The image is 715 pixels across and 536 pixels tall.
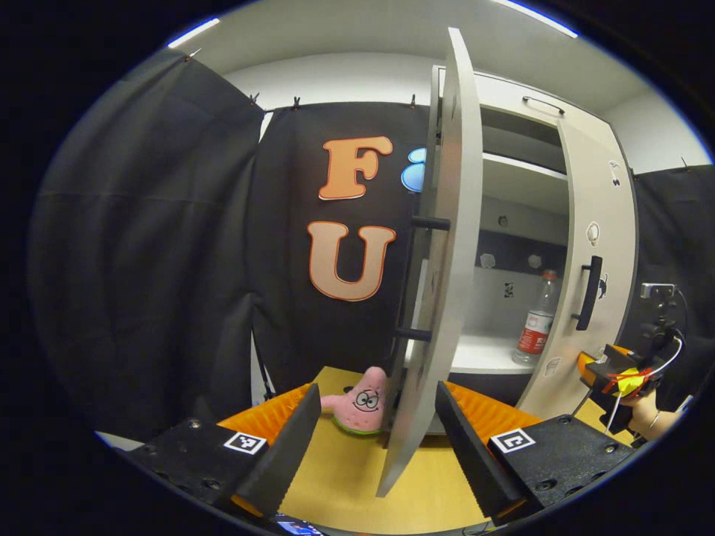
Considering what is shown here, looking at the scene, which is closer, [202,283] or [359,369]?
[202,283]

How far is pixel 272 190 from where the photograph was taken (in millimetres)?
846

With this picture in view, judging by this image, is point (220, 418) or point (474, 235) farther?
point (220, 418)

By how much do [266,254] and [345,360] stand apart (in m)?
0.565

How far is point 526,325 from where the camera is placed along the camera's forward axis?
37.7cm

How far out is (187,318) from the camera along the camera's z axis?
62.4cm

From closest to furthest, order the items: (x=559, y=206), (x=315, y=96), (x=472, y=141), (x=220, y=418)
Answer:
1. (x=472, y=141)
2. (x=559, y=206)
3. (x=220, y=418)
4. (x=315, y=96)

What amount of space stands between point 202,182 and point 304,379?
97.0 cm

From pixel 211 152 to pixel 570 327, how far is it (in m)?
1.120

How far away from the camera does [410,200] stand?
2.634ft

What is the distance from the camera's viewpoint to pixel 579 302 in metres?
0.278

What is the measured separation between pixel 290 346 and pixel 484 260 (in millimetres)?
825

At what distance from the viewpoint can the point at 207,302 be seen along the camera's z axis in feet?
2.315

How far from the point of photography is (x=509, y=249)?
0.592 metres

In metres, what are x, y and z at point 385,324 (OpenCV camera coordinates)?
(0.100, 0.237, 0.845)

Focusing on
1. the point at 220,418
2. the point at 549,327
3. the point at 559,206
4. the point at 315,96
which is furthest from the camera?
the point at 315,96

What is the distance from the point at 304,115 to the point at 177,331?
1096 mm

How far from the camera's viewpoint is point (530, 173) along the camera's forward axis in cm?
36.5

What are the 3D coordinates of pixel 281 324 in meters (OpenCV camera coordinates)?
(-0.313, 0.259, 0.907)

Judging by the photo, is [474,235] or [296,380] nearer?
[474,235]

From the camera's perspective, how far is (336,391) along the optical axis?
736mm

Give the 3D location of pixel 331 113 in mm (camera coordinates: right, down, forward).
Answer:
(-133, -768, 835)

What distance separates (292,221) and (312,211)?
93 millimetres
